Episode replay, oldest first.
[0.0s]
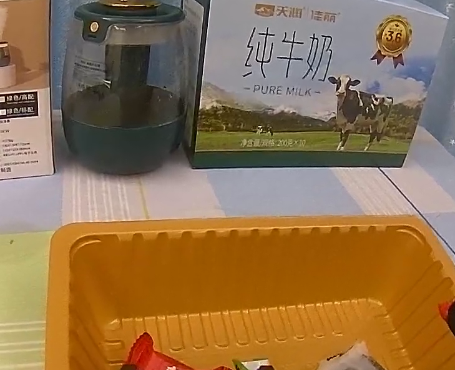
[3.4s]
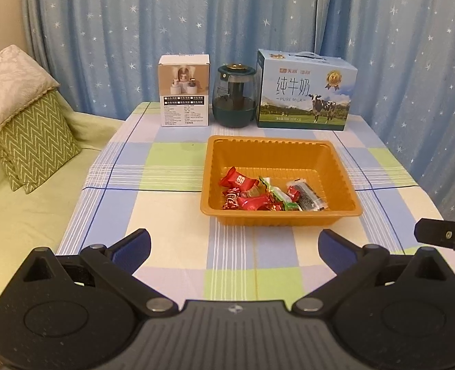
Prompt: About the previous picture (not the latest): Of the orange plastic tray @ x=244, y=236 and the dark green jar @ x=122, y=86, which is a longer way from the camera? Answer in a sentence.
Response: The dark green jar is farther.

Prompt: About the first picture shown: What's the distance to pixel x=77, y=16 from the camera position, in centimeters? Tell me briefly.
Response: About 39.4 centimeters.

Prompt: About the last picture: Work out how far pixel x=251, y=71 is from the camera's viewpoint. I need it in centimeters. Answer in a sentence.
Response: It's roughly 63.9 centimeters from the lens.

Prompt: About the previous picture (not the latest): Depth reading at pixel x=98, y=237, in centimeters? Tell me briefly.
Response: 28.0 centimeters from the camera.

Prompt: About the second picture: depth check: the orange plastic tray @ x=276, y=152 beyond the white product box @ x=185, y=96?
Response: Nope

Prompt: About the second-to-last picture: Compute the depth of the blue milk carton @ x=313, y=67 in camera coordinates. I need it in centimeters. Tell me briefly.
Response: About 46.8 centimeters.

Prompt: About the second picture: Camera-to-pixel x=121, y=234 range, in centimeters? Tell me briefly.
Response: 42.7 centimeters or so.

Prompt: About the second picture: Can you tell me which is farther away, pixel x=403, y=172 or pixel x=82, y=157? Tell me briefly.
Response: Pixel x=82, y=157, by depth.

